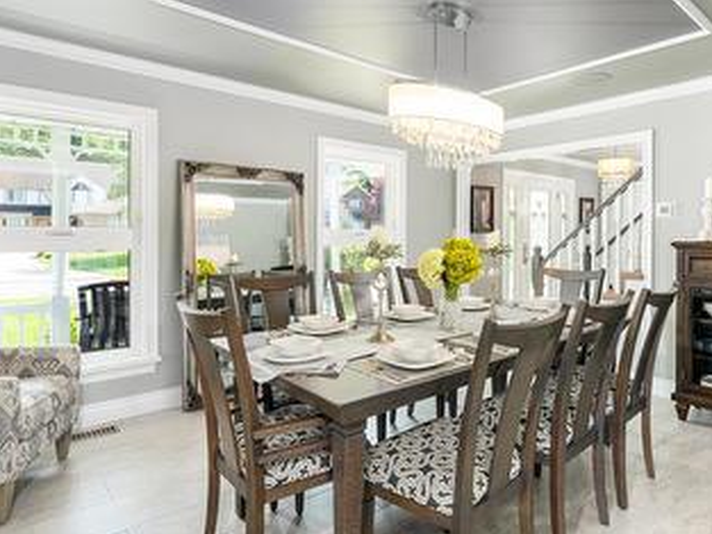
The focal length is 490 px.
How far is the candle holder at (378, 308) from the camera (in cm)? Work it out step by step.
Endpoints: (380, 271), (380, 344)
Real size ≈ 34.5 cm
Size in the image = 344 - 271 = 73 px
Distance = focal length × real size / size in the image = 490 × 34.5 / 73 = 231.6 cm
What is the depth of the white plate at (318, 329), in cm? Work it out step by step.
Endpoints: (287, 331), (348, 327)
Real size ≈ 31.2 cm
Size in the image = √((348 - 287)² + (331 - 327)²) = 61 px
Distance = focal length × real size / size in the image = 490 × 31.2 / 61 = 250.6 cm
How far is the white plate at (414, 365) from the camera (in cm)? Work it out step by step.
Endpoints: (378, 361), (455, 356)
Real size ≈ 29.4 cm
Size in the image = √((455 - 378)² + (361 - 356)²) = 77 px
Distance = focal length × real size / size in the image = 490 × 29.4 / 77 = 187.1 cm
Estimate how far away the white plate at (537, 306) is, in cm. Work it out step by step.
Endpoints: (519, 306), (561, 305)
Real size ≈ 27.1 cm
Size in the image = √((561 - 519)² + (306 - 305)²) = 42 px
Distance = focal length × real size / size in the image = 490 × 27.1 / 42 = 316.2 cm
